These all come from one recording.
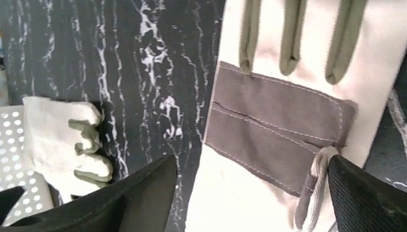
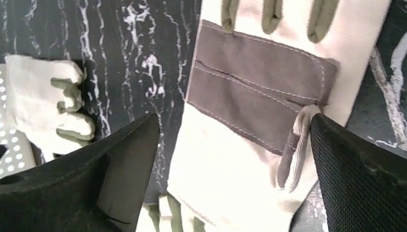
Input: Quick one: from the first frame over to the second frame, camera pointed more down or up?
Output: Down
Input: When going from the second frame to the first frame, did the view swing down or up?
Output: Up
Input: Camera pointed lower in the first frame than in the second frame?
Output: No
